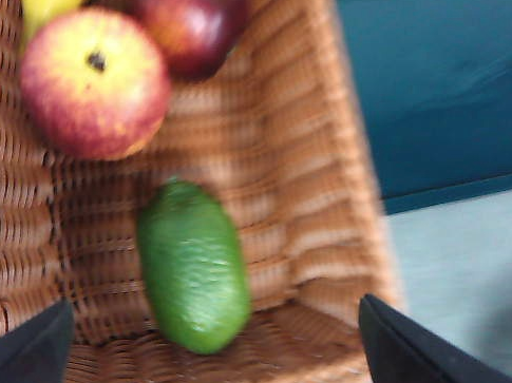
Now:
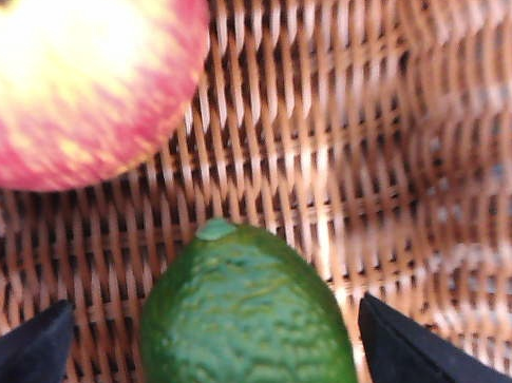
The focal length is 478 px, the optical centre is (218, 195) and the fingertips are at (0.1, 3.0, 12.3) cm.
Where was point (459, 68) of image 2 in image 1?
[288, 117]
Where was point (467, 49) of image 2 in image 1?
[291, 107]
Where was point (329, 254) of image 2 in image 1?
[234, 216]
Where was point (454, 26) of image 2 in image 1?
[286, 98]
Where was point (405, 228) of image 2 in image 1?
[273, 202]
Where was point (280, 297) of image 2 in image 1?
[205, 211]
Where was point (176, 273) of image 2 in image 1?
[155, 200]
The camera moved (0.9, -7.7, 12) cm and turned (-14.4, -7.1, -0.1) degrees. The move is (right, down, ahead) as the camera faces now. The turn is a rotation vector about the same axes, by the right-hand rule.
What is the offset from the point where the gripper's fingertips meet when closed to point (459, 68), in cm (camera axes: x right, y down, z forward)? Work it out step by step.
Same point in image 1: (288, 117)
Lens distortion: small
With the camera's turn undone = (288, 117) rotated by (14.4, 7.1, 0.1) degrees = (359, -19)
Shift in x = 359 - 459 = -100 px
Pixels from centre = 359 - 218 = 141 px
Depth = (focal length · move right - pixels from centre · move ahead) / shift = (478 · 0.9 - 141 · 12) / (-100) = (430.2 - 1692) / (-100) = -1261.8 / (-100) = 12.6 cm
Right of the camera = (x - centre x) · depth / focal length = (459 - 218) · 12.6 / 478 = 6.4 cm
Down from the camera = (y - centre y) · depth / focal length = (68 - 195) · 12.6 / 478 = -3.3 cm
From the fingertips = (right, down, depth) - fingertips = (6.4, -3.3, 12.6) - (0.1, 3.0, 12.3) = (6.3, -6.3, 0.3) cm
Between the fingers? no
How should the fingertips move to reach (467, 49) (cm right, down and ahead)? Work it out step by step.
Same point in image 1: (291, 107)
Lens distortion: small
With the camera's turn undone = (291, 107) rotated by (14.4, 7.1, 0.1) degrees = (363, -31)
Shift in x = 363 - 467 = -104 px
Pixels from centre = 363 - 218 = 145 px
Depth = (focal length · move right - pixels from centre · move ahead) / shift = (478 · 0.9 - 145 · 12) / (-104) = (430.2 - 1740) / (-104) = -1309.8 / (-104) = 12.6 cm
Right of the camera = (x - centre x) · depth / focal length = (467 - 218) · 12.6 / 478 = 6.6 cm
Down from the camera = (y - centre y) · depth / focal length = (49 - 195) · 12.6 / 478 = -3.8 cm
From the fingertips = (right, down, depth) - fingertips = (6.6, -3.8, 12.6) - (0.1, 3.0, 12.3) = (6.5, -6.8, 0.3) cm
Between the fingers? no
